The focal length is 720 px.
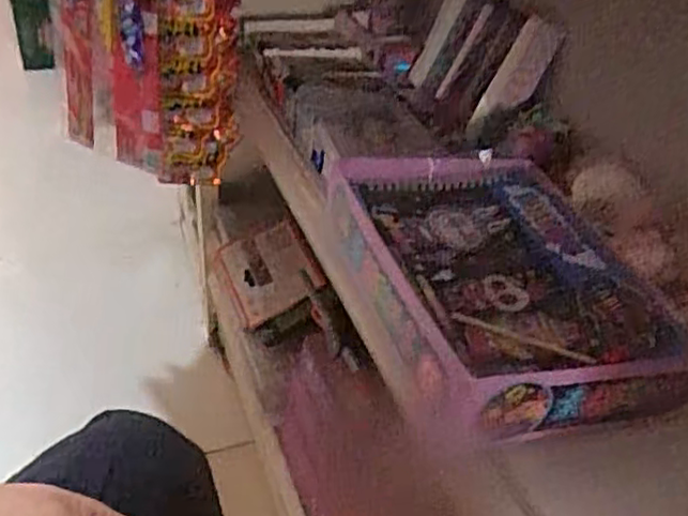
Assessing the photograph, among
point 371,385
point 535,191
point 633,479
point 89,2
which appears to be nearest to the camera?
point 633,479

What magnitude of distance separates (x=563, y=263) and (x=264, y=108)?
52.7 cm

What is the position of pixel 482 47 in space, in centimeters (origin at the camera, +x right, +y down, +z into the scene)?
(17.5, -26.7, 90.9)

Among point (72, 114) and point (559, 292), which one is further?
point (72, 114)

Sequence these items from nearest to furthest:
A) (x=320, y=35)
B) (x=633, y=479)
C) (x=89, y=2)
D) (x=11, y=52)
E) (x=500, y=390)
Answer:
1. (x=500, y=390)
2. (x=633, y=479)
3. (x=89, y=2)
4. (x=320, y=35)
5. (x=11, y=52)

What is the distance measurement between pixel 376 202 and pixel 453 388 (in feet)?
0.777

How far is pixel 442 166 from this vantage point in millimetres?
689

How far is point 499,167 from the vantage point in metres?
0.687

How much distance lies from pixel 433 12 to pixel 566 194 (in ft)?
1.167

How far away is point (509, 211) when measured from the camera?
2.097 ft

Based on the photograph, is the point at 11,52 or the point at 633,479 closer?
the point at 633,479

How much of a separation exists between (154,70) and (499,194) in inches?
19.20

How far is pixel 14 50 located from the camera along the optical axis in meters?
2.448

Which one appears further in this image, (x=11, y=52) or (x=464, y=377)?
(x=11, y=52)

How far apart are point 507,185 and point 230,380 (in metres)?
0.727

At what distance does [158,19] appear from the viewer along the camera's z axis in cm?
85.8

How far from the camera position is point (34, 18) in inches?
80.82

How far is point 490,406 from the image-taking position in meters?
0.446

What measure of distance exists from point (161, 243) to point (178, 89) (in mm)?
1326

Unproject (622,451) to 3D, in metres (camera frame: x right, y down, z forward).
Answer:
(0.214, 0.149, 0.549)

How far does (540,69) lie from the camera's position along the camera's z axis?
0.836 m

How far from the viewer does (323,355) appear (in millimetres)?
786

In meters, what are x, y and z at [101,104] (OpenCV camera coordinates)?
(-0.332, -0.210, 0.988)
